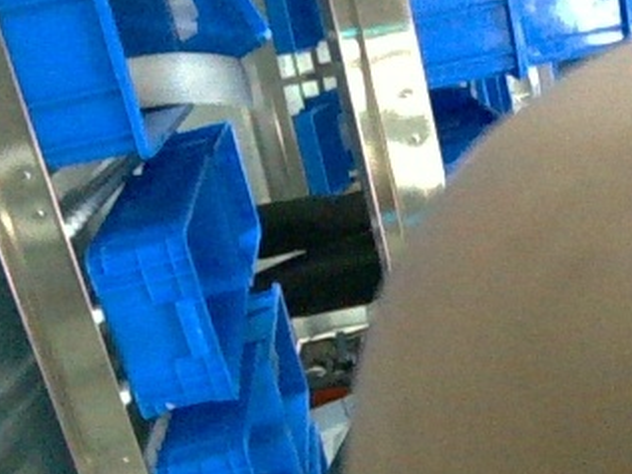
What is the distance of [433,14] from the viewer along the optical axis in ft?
3.49

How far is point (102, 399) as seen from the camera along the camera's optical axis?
1.27 metres

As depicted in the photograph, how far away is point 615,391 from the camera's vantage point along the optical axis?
0.06 meters

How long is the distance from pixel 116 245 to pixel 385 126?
485mm

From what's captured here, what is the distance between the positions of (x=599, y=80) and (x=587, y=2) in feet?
3.51

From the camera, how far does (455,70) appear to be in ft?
3.52

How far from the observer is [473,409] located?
6.5 centimetres

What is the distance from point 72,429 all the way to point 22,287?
9.36 inches

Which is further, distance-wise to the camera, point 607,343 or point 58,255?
point 58,255

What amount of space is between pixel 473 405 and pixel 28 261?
1202 millimetres

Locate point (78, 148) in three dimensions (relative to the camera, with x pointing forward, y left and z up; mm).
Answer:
(1145, 327, 124)

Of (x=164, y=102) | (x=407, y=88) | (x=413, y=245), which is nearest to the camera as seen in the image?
(x=413, y=245)

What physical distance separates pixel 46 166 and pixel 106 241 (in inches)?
7.65

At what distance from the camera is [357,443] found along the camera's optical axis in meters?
0.08

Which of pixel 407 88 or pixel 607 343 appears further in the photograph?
pixel 407 88

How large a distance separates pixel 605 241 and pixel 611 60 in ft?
0.08

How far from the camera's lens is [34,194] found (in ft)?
3.79

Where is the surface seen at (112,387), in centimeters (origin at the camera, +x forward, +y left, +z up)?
(125.7, 30.2, -22.6)

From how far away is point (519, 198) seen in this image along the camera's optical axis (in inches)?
2.69

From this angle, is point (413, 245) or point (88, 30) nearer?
point (413, 245)

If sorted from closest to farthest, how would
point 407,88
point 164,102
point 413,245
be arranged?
point 413,245 → point 407,88 → point 164,102

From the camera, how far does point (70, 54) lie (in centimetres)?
110.7

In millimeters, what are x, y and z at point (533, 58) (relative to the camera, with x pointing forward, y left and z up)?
(1055, -295, 242)
